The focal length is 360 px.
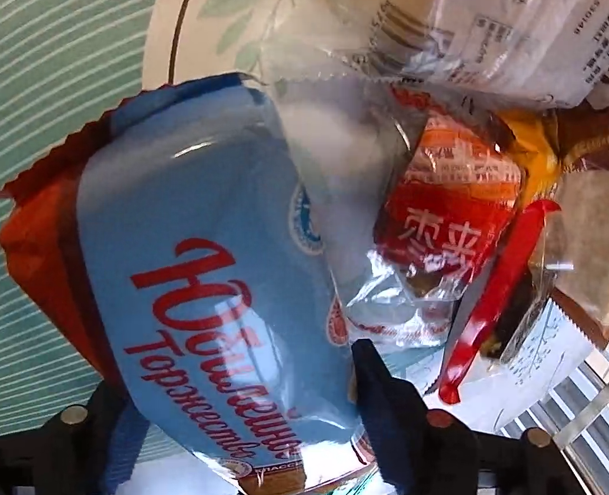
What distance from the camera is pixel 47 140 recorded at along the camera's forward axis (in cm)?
7.2

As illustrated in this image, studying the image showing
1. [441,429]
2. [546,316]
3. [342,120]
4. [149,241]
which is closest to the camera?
[149,241]

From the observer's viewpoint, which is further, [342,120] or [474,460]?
[342,120]

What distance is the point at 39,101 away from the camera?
6.7 cm

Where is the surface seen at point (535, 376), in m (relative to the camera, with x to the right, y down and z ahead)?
(0.223, 0.118, 0.276)

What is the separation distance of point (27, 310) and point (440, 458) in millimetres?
125

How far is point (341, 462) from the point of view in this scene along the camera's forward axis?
0.107 meters

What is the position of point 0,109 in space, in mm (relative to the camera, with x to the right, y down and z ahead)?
(-76, -37, 63)

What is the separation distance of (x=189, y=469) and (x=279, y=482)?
3.45 inches

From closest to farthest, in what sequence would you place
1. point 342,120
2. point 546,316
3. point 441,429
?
point 441,429, point 342,120, point 546,316

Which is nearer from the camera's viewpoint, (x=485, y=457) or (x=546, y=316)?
(x=485, y=457)

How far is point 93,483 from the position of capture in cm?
5.5

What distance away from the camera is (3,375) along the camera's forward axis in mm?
97

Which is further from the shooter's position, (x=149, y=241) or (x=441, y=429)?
(x=441, y=429)

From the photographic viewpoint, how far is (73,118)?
0.073m

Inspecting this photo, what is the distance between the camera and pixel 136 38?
2.75 inches

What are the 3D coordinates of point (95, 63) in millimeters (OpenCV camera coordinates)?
(-49, -46, 69)

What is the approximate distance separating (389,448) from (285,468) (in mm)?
40

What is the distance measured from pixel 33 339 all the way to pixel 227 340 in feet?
0.276

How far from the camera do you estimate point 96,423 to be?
0.068 m

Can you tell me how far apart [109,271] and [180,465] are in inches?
6.04

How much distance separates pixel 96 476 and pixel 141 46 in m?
0.100

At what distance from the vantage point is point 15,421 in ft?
0.359
